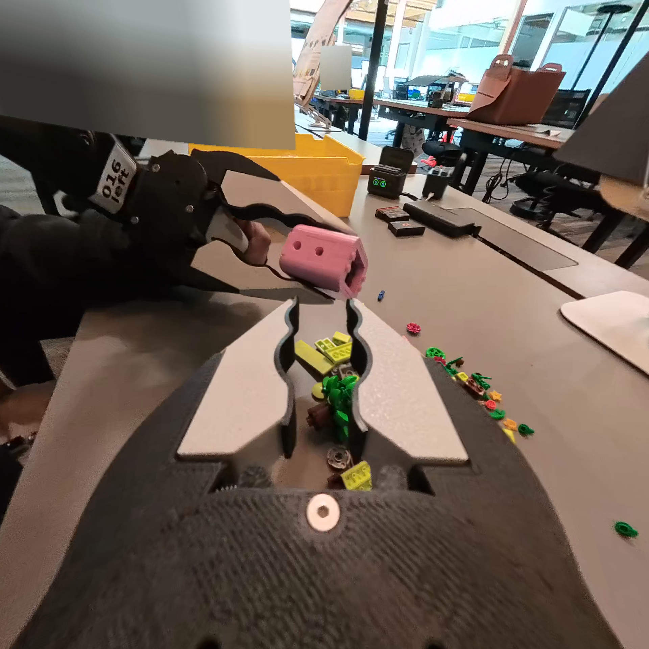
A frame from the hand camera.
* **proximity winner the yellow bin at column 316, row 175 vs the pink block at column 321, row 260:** The pink block.
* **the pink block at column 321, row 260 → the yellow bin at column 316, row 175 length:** 0.344 meters.
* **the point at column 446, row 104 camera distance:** 2.341 meters.
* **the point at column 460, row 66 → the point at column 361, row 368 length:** 7.067 meters.
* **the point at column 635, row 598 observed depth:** 0.149 meters.
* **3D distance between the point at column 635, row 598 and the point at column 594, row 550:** 0.022 meters.
